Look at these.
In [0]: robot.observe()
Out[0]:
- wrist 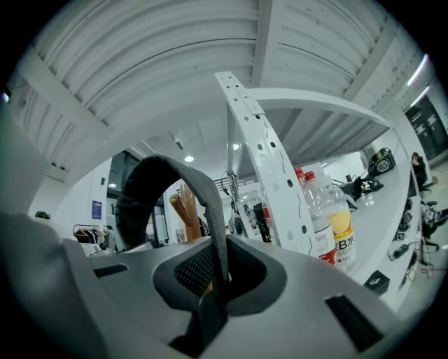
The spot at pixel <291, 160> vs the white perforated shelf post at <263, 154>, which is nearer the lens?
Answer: The white perforated shelf post at <263, 154>
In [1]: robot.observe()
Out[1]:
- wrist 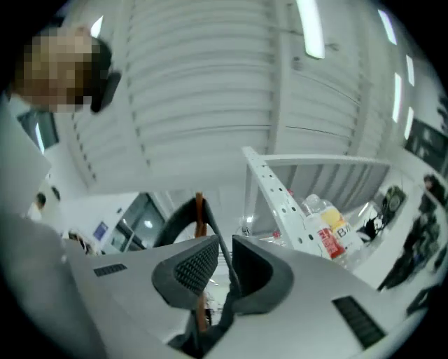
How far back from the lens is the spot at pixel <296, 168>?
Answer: 41.4 cm
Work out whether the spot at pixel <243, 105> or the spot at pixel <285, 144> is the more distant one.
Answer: The spot at pixel <285, 144>
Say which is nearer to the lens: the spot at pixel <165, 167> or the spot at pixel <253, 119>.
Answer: The spot at pixel <253, 119>
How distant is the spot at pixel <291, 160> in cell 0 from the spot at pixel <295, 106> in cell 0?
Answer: 57.1 cm
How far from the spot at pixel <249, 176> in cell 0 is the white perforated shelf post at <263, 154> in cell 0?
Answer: 59.9 cm
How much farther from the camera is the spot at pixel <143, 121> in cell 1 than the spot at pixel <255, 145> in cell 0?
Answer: 96.4 cm
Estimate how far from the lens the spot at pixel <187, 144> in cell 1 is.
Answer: 134.7 cm
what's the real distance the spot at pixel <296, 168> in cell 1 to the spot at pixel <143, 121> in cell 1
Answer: 173.4 cm
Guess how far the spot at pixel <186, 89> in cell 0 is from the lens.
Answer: 85.9 cm
